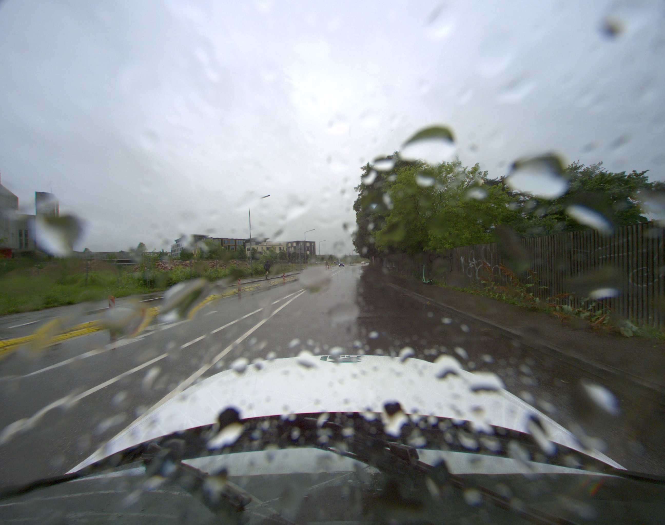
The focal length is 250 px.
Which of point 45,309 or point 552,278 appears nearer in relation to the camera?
point 552,278

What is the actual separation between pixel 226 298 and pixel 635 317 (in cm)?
1461

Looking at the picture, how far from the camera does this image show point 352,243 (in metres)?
39.5

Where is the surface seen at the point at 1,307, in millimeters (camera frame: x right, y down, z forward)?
(-11451, 1563, 8495)

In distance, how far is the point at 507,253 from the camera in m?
8.64

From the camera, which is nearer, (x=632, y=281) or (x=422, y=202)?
(x=632, y=281)

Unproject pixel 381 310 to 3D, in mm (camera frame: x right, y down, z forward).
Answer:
(1370, 1495, 7633)

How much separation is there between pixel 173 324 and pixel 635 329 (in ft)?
32.2

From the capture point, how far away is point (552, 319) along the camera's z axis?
18.8ft

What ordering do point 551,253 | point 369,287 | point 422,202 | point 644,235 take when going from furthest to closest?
point 369,287 → point 422,202 → point 551,253 → point 644,235

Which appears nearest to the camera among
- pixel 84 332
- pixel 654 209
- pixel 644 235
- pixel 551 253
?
pixel 644 235

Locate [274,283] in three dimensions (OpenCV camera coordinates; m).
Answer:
(-4.83, 1.68, 19.17)

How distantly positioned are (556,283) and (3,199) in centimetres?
11190

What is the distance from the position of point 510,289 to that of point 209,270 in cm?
2539

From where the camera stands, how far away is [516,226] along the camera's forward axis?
152 ft

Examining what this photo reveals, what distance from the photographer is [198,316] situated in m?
7.27

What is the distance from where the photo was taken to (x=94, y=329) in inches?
244

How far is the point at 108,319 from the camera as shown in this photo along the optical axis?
6.67 meters

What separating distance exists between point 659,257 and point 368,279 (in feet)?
211

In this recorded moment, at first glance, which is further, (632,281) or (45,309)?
(45,309)

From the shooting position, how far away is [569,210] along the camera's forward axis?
46815 mm

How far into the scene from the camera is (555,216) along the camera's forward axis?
4592 centimetres

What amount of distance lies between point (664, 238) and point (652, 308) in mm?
1288
